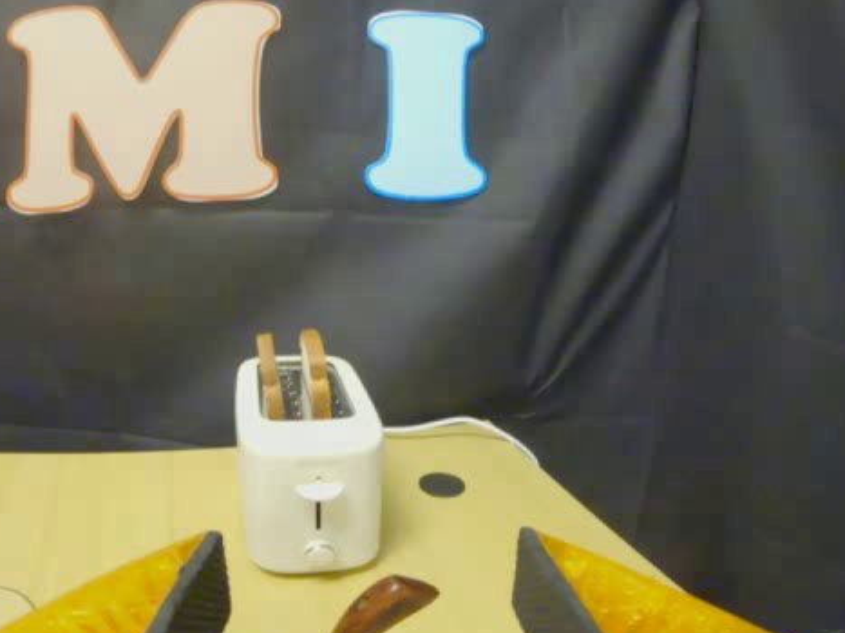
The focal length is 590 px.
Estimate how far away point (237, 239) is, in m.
0.771
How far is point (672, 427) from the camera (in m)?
0.864
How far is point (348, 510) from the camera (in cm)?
46.2
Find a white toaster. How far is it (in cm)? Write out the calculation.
Pixel: (308, 456)
Opposite edges: (239, 464), (380, 464)
Apparent span = 380 - 239 = 141 px
True span: about 11.4 cm
Depth = focal length * true span / apparent span = 590 * 11.4 / 141 = 47.7 cm
